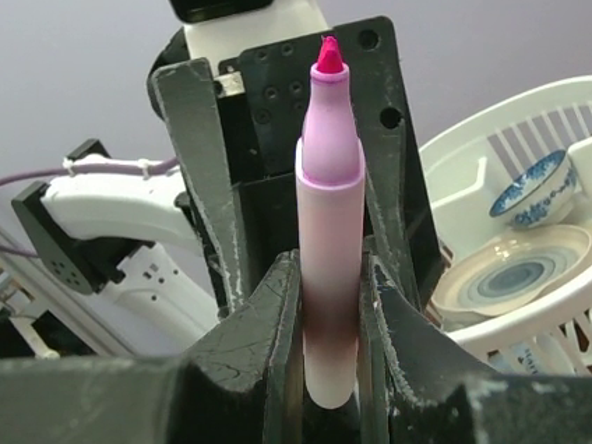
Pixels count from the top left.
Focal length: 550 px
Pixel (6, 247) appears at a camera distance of 73.7 centimetres.
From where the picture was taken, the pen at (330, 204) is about 11.1 centimetres away.
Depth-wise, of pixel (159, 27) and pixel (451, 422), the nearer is pixel (451, 422).
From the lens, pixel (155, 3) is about 69.9 centimetres away.
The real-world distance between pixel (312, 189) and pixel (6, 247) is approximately 73.3 centimetres.
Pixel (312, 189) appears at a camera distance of 11.0 centimetres.
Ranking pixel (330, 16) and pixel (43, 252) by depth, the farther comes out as pixel (330, 16).
